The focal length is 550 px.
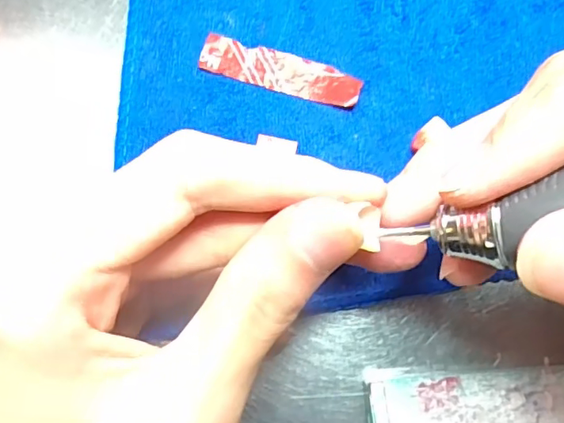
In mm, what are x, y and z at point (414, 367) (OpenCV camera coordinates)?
(43, 51, 180)

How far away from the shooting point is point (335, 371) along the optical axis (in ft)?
0.60

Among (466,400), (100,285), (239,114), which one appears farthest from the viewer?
(239,114)

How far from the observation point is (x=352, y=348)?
0.18 m

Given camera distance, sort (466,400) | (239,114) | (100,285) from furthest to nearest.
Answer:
(239,114) → (466,400) → (100,285)

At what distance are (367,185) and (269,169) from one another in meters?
0.02

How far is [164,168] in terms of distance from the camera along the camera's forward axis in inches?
4.59

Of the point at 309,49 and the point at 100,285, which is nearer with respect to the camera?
the point at 100,285

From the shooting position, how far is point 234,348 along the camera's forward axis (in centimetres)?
12.1

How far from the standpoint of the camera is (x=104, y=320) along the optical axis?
121 mm

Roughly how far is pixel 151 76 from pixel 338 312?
0.354ft

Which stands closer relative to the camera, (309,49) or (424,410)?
(424,410)

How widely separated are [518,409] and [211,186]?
0.12m

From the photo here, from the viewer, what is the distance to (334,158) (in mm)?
191

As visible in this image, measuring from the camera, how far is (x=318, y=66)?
0.20 meters

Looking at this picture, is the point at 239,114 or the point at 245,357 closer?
the point at 245,357

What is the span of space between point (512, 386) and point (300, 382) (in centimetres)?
6.5

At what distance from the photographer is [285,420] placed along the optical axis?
178mm

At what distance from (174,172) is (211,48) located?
3.84 inches

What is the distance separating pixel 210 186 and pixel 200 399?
0.05 m

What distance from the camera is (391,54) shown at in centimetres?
19.7

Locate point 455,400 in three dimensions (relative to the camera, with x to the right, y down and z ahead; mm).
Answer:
(53, 57, 167)

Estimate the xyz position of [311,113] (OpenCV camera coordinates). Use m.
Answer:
(0.011, -0.035, 0.195)
